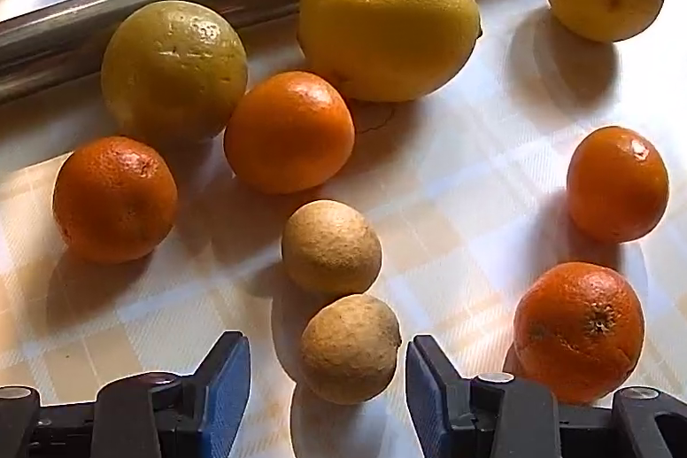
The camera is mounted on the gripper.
Up or down: where is the small brown fruit at (353, 337) in the image relative to the orange at (289, 138)?
=> Down
If the gripper fingers can only open to 50 millimeters, is the orange at (289, 138) too wide to fit between them? (Y/N)
=> N
